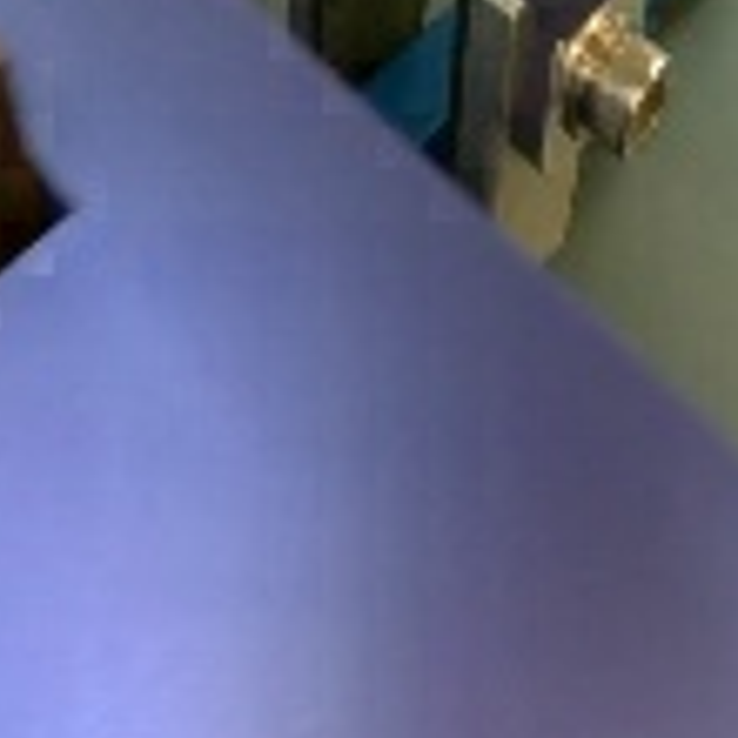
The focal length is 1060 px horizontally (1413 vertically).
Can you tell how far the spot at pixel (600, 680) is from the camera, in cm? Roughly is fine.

7 centimetres

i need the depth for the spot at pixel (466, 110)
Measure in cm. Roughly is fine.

12 centimetres

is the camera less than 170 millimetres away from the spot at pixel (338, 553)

yes

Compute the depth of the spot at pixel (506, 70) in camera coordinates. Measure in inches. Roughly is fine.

5 inches

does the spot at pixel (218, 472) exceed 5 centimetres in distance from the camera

yes

